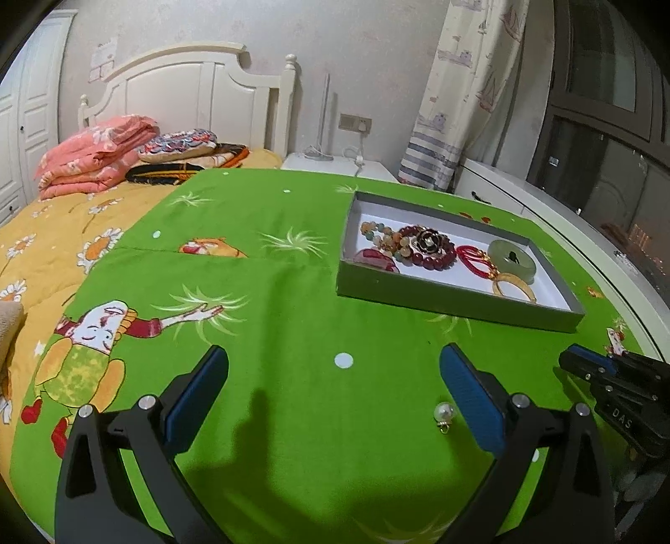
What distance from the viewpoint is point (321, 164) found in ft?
3.750

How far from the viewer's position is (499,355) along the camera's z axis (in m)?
0.179

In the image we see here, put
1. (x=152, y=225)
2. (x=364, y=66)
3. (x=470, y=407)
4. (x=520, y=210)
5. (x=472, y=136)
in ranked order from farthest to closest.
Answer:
(x=364, y=66), (x=472, y=136), (x=520, y=210), (x=152, y=225), (x=470, y=407)

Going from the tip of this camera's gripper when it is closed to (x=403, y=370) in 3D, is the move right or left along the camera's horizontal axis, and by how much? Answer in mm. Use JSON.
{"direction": "right", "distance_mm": 47}

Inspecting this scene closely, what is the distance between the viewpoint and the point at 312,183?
1.394 ft

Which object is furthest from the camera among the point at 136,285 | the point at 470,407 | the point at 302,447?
the point at 136,285

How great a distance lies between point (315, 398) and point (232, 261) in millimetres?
147

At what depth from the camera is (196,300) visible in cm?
18.3

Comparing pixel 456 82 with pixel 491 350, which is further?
pixel 456 82

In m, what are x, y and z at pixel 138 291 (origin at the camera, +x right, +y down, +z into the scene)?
(-0.170, 0.014, 0.177)

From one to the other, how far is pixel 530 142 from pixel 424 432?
4.257 feet

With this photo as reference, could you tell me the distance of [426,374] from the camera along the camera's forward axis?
161 mm

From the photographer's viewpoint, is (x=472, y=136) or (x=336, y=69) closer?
(x=472, y=136)

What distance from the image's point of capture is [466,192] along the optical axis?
34.27 inches

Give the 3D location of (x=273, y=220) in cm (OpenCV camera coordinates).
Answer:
(-7.3, -6.6, 29.8)

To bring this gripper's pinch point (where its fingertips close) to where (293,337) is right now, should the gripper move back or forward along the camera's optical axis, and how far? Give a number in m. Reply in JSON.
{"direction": "forward", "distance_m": 0.042}

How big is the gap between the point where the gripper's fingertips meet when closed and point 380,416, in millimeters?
56

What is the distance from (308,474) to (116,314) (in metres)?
0.185

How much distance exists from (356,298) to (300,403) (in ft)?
0.331

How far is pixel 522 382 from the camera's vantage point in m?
0.156

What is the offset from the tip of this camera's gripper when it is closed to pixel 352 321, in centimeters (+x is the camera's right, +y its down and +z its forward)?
(1.4, 0.0, 6.1)

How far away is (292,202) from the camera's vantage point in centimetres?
34.8

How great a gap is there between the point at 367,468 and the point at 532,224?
2.184ft

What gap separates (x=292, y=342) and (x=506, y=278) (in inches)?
10.11

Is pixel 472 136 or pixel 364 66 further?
pixel 364 66

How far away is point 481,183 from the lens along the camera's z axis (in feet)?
2.548

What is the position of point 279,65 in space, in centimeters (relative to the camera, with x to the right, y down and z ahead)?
(-28.7, -108.8, 99.3)
